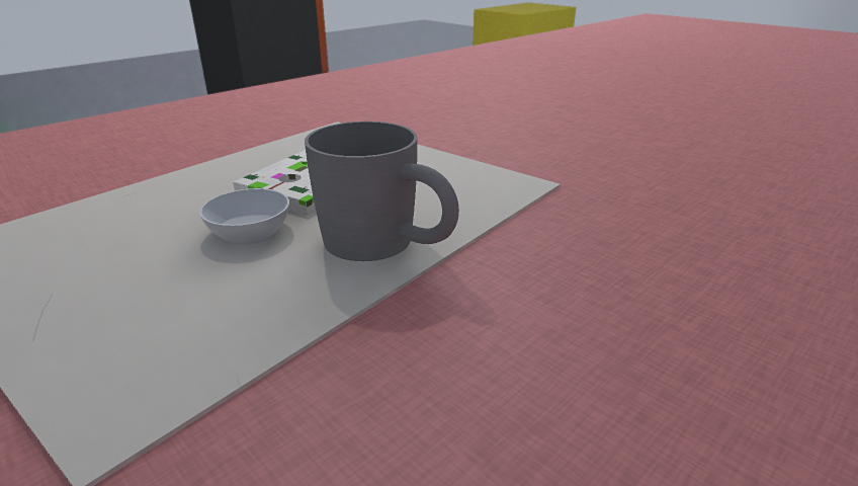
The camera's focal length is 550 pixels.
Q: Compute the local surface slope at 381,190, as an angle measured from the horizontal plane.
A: 87°
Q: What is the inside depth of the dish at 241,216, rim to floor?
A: 1.6 cm
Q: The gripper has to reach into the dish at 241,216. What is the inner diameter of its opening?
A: 5.7 cm
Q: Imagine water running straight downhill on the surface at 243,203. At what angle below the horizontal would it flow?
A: 62°
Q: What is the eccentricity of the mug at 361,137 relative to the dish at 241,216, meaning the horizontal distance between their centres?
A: 8.5 cm
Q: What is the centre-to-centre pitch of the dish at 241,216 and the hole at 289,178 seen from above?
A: 7.1 cm
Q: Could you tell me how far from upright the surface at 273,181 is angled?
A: 89°
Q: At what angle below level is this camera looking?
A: 29°
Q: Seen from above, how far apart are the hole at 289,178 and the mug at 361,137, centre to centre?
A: 10.7 cm
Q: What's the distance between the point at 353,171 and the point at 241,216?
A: 12.8 cm
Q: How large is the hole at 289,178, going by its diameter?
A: 1.8 cm
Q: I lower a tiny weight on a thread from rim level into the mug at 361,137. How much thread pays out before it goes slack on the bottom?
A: 6.9 cm
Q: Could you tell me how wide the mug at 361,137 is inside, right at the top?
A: 6.6 cm
